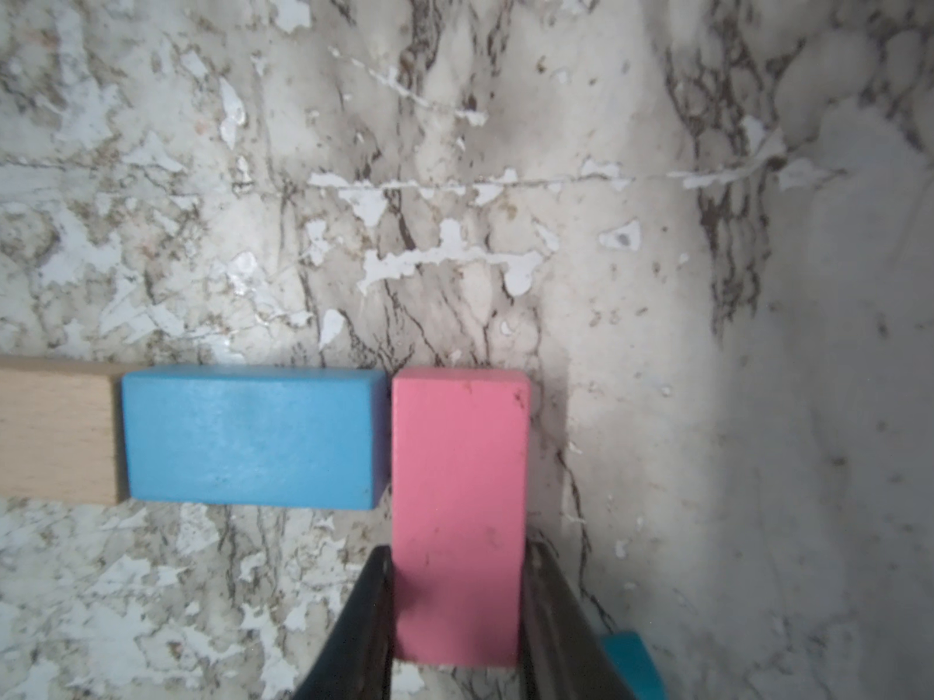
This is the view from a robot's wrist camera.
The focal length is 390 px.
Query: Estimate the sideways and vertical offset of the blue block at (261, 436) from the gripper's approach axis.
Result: The in-plane displacement from the gripper axis to the blue block at (261, 436) amounts to 42 mm to the left and 33 mm up.
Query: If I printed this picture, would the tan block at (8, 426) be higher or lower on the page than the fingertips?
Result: The tan block at (8, 426) is higher in the picture.
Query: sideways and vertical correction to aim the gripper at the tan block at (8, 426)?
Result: Slide 102 mm to the left and 33 mm up.
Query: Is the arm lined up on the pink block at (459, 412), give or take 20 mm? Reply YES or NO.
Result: NO
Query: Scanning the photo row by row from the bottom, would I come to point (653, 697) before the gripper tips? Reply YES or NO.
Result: YES.
